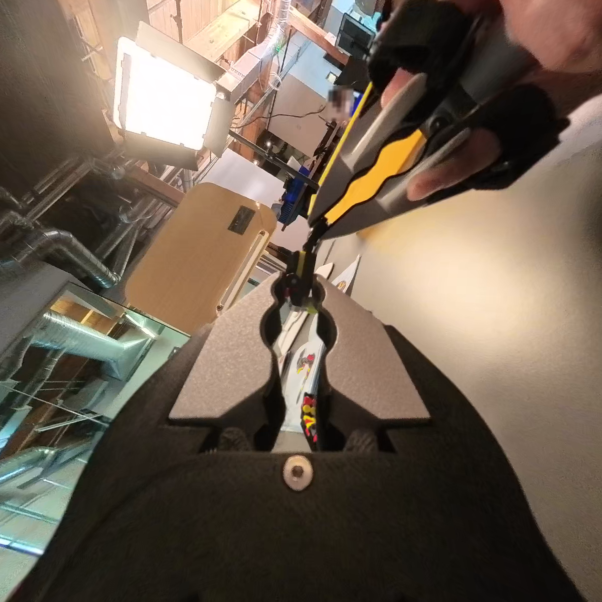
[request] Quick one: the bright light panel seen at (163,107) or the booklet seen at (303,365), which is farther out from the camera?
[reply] The bright light panel
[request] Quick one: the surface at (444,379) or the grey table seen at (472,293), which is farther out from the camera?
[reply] The grey table seen at (472,293)
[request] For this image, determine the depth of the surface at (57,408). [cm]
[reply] 448.6 cm
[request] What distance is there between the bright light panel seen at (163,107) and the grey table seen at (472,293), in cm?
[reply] 98.3 cm
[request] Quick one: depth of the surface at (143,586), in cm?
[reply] 3.8 cm
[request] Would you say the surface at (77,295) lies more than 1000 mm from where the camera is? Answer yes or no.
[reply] Yes
